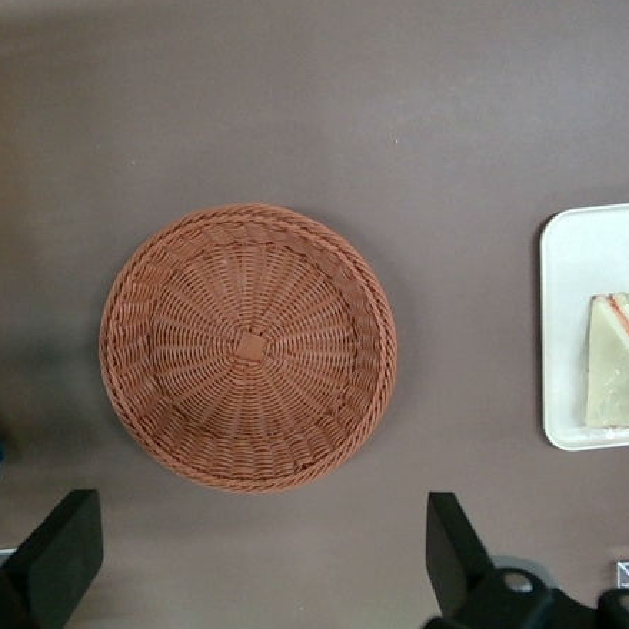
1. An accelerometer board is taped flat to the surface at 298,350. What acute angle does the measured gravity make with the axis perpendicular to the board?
1°
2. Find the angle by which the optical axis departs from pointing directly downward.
11°
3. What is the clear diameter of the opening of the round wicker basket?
27.3 cm
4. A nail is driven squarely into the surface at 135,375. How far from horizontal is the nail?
32°
